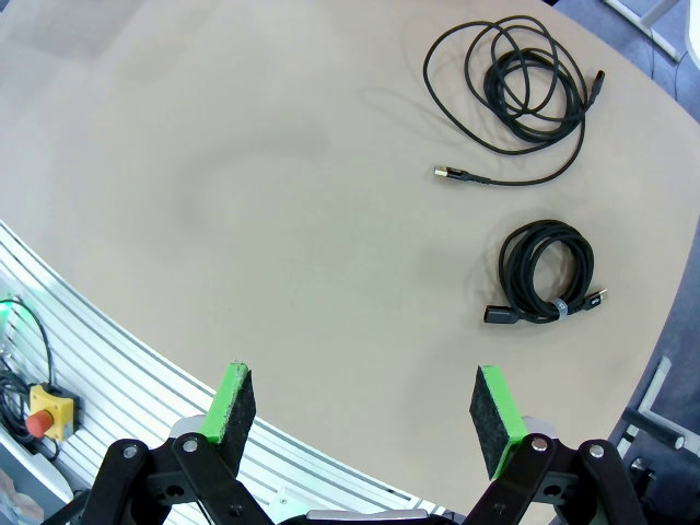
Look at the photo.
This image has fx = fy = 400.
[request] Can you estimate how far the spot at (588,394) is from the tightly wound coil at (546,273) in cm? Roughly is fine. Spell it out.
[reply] fifteen centimetres
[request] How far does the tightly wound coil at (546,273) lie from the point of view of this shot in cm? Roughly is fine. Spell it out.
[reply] thirty-eight centimetres
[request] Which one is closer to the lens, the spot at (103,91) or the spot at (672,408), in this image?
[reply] the spot at (103,91)
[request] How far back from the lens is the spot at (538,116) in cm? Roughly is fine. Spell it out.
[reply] thirty-five centimetres
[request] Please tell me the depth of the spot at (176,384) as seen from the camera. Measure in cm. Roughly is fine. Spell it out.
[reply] fifty-three centimetres
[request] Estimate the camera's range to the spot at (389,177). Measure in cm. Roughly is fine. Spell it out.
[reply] thirty-eight centimetres
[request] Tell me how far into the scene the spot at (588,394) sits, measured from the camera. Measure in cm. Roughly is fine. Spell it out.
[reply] thirty-eight centimetres
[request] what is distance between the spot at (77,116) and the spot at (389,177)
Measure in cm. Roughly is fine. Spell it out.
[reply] forty-one centimetres
